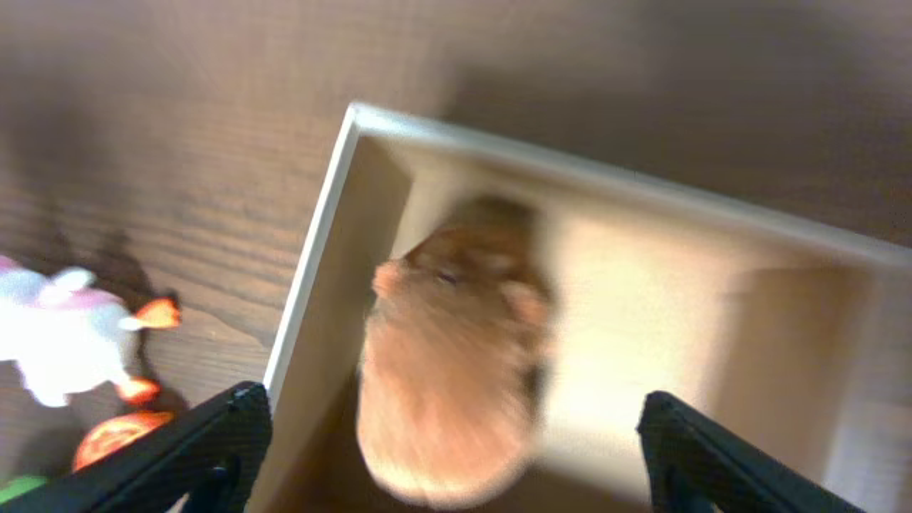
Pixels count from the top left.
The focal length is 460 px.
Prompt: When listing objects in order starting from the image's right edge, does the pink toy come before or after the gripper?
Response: after

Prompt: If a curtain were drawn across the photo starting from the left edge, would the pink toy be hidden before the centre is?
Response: yes

